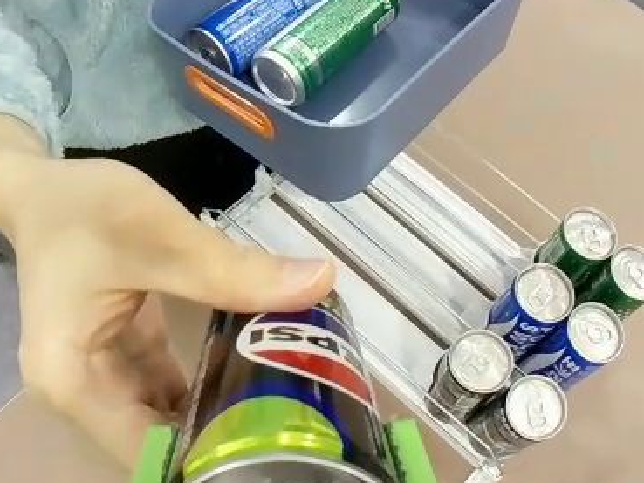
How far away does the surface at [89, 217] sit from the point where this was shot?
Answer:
21.1 centimetres
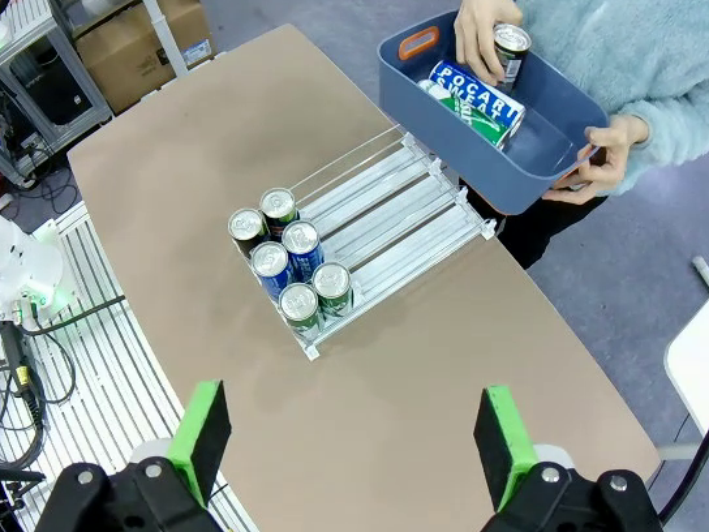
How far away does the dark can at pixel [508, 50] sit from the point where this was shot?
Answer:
57.3 centimetres
